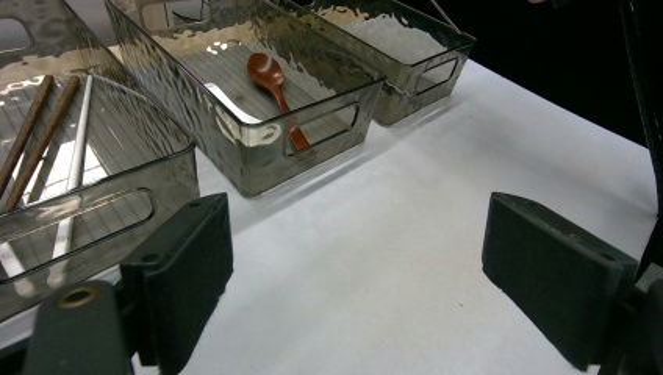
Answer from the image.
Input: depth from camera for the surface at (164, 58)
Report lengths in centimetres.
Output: approximately 28.2 centimeters
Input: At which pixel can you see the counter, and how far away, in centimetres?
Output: (405, 235), 28.6 centimeters
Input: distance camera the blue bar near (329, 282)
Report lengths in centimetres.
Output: not in this picture
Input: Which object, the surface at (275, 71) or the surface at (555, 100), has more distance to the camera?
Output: the surface at (555, 100)
